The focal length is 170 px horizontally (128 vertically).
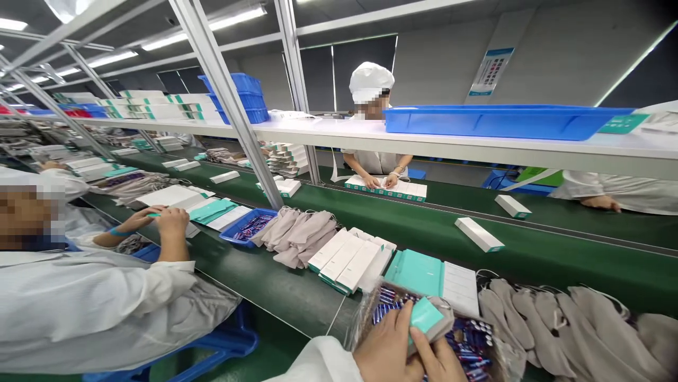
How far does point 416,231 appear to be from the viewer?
65.4 centimetres

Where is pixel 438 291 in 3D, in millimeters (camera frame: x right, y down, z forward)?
(257, 373, 447)

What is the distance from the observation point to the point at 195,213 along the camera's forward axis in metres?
0.76

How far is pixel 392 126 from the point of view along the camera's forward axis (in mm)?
380

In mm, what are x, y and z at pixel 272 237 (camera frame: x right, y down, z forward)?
(-240, 219, 555)

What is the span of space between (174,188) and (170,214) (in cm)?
51.3

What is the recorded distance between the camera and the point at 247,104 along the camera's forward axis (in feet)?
1.78

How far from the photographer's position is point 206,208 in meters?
0.79

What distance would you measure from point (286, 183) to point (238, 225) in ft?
1.30

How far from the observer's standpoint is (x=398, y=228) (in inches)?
26.06

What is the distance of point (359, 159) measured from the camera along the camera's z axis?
1.07 meters

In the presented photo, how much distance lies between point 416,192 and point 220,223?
94.4cm

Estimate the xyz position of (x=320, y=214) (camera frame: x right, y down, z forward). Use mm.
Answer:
(-81, 123, 571)

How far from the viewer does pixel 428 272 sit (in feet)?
1.60

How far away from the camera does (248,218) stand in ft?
2.41

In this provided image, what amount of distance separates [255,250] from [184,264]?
0.21 metres
